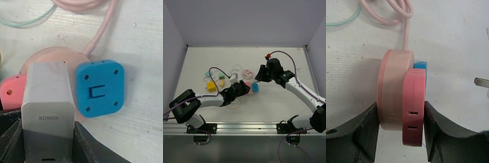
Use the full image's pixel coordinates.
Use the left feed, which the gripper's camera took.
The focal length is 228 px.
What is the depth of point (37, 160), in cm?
13.5
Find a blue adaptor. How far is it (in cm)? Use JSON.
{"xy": [100, 89], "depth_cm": 26.3}
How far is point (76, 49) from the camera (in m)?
0.31
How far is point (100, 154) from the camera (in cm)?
8.9
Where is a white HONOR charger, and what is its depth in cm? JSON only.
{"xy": [46, 113], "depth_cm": 12.2}
